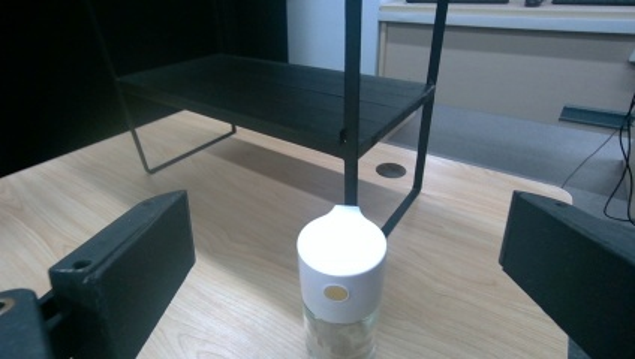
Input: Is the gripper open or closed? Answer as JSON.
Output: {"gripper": "open"}
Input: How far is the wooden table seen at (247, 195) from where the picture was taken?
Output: 553 mm.
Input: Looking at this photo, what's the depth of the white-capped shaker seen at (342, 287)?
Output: 225 mm.
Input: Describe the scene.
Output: A light wood-grain table holds a dark metal-framed shelf and a clear container with a white cap. Two dark gripper fingers reach in from the left and right edges. Behind the table are a dark area on the left, a grey floor and a pale panel, with some cables on the right.
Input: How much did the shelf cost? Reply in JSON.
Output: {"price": null, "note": "can't tell from the photo"}
